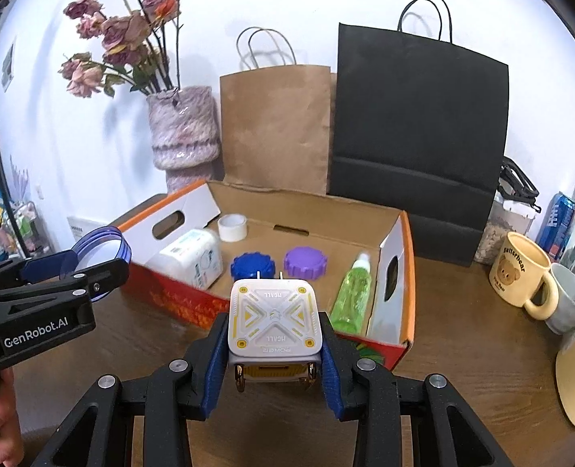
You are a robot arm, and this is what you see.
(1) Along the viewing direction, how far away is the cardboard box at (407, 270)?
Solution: approx. 8 inches
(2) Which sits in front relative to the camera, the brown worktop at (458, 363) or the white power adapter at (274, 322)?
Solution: the white power adapter
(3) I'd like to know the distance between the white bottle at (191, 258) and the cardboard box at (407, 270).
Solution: approx. 8 inches
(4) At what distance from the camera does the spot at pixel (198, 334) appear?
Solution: approx. 9 inches
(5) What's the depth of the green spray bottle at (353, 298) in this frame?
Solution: approx. 9 inches
